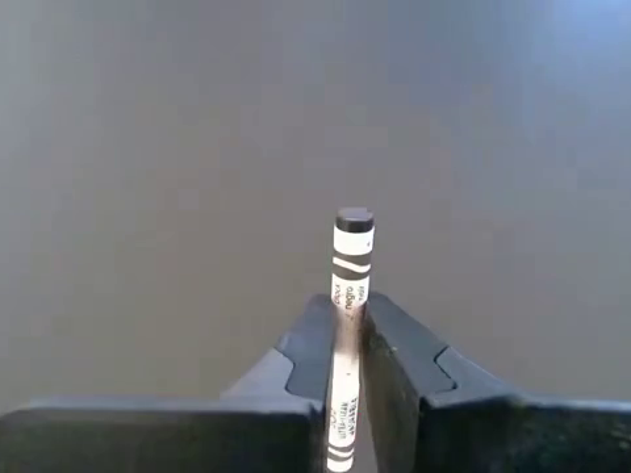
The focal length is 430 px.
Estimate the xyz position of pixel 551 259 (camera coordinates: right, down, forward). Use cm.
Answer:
(11.1, 1.1, 20.8)

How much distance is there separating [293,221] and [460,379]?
0.160 metres

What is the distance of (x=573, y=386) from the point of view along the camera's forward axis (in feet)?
0.627

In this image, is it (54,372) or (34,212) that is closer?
(54,372)

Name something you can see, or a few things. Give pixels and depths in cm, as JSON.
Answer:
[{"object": "grey crayon", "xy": [351, 263], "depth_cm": 9.5}]

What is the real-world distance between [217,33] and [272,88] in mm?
54

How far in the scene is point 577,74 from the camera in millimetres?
236

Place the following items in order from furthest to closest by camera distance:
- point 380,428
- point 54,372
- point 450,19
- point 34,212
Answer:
1. point 450,19
2. point 34,212
3. point 54,372
4. point 380,428

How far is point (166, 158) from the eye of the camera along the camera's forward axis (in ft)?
0.760

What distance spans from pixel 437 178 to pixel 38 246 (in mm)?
215

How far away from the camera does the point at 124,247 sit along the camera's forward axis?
218 mm

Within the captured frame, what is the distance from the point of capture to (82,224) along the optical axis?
223 millimetres

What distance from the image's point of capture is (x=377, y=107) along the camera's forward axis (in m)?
0.235

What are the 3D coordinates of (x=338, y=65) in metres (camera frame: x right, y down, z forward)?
(0.013, -0.098, 0.244)

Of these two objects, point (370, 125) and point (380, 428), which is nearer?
point (380, 428)

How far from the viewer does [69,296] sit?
0.694 feet

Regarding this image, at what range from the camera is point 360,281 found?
0.317 feet
